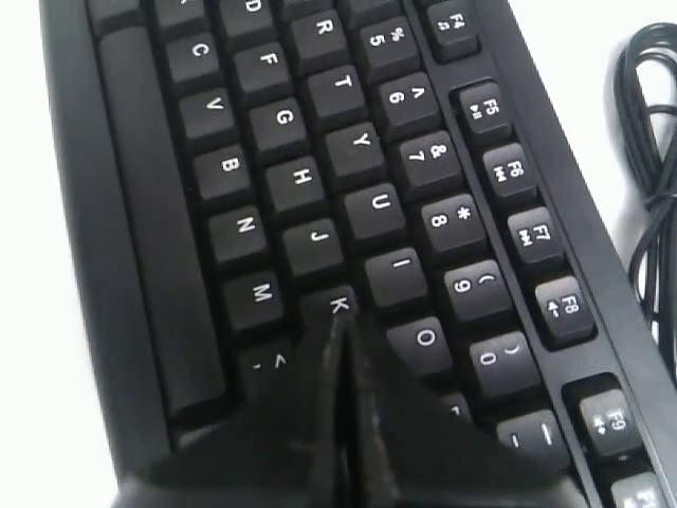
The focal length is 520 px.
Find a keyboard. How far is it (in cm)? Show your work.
Location: (278, 164)
Edge pixels: (74, 254), (615, 254)
Apparent size = 615 - 74 = 541 px
Actual size ~ 14.6 cm
Depth = focal length * actual size / apparent size = 520 * 14.6 / 541 = 14.0 cm
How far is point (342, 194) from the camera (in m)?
0.14
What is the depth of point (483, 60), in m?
0.15
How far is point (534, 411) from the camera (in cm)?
12.6
